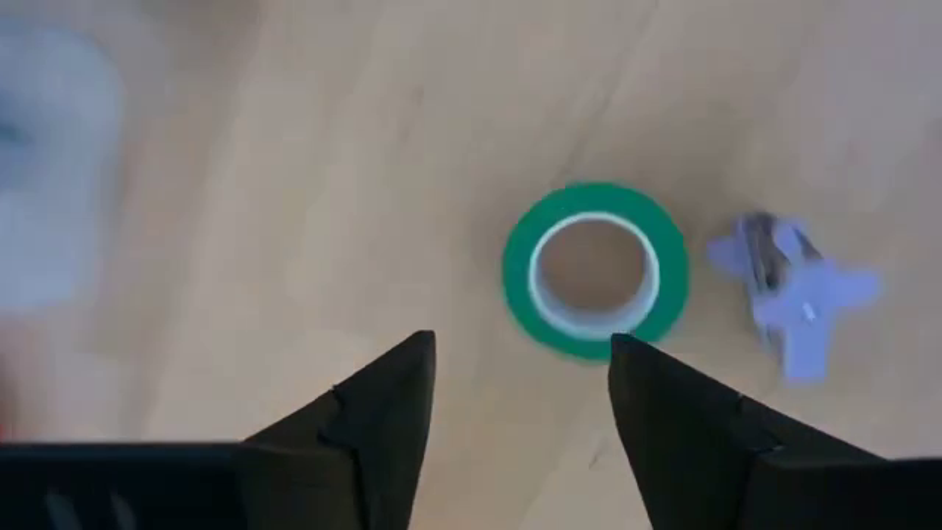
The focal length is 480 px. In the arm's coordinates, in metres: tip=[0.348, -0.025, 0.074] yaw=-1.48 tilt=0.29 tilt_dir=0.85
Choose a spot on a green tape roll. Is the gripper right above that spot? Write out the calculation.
Green tape roll: pixel (574, 330)
Spot straight below the gripper: (538, 302)
Offset right in the image ≈ 0.012 m
Offset up in the image ≈ -0.008 m
Image right, in the arm's axes = (cos(yaw), sin(yaw)) = (cos(-1.48), sin(-1.48)) = (0.091, -0.996)
Image up, in the arm's axes = (-sin(yaw), cos(yaw)) = (0.996, 0.091)
Move = offset right × image right + offset up × image up = 0.012 × (0.091, -0.996) + (-0.008) × (0.996, 0.091) = (-0.007, -0.013) m
New position = tip + move = (0.348, -0.025) + (-0.007, -0.013) = (0.341, -0.038) m
Length of the move = √((-0.007)² + (-0.013)²) = 0.015 m
Lined up (within 0.02 m)? 0.015 < 0.02, so yes
